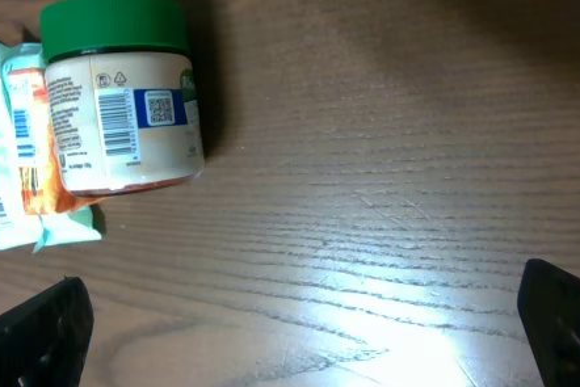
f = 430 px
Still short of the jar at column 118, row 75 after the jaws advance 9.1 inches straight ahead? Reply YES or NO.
NO
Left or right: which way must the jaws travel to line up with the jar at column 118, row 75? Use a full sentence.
Compared with the jaws, the jar at column 118, row 75 is off to the left.
